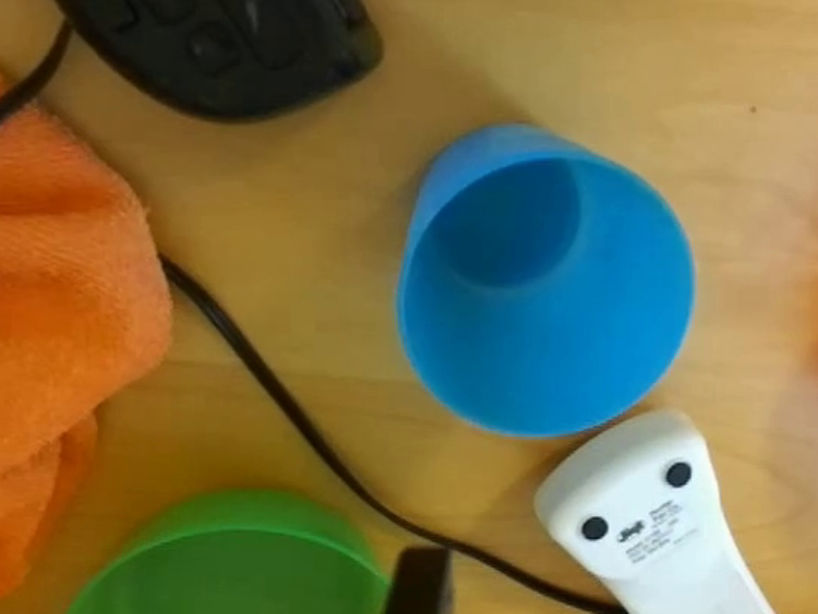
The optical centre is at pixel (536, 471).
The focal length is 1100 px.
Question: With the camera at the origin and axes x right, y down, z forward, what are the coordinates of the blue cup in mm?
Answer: (3, -62, 363)

